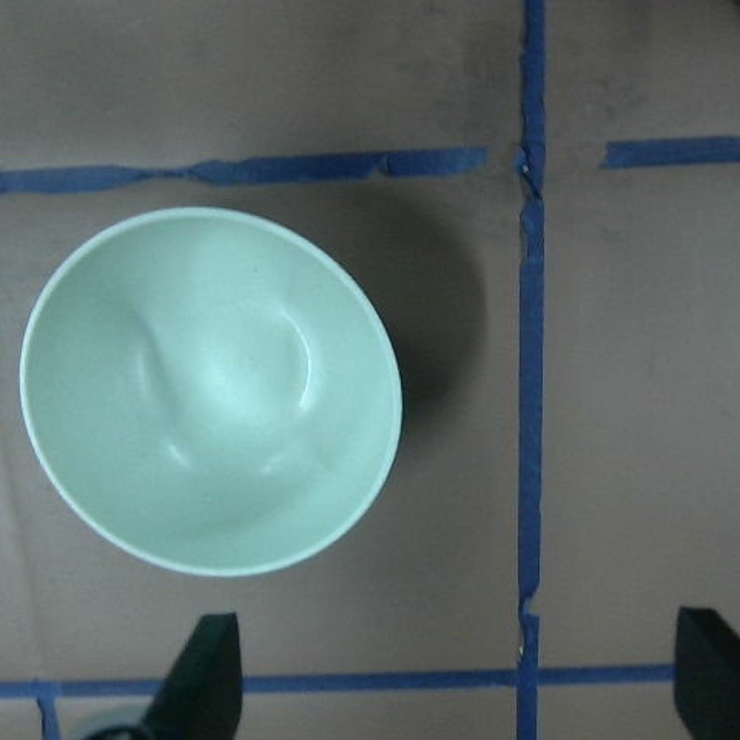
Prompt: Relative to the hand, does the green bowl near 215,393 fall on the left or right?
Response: left

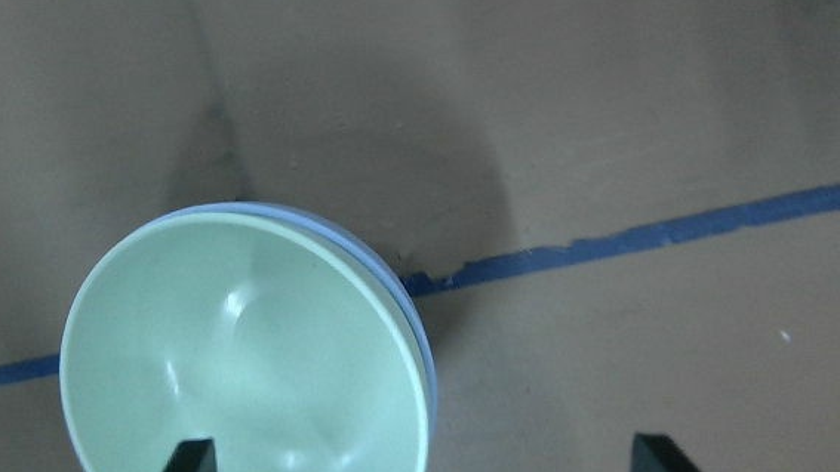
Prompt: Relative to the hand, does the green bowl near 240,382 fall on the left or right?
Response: left

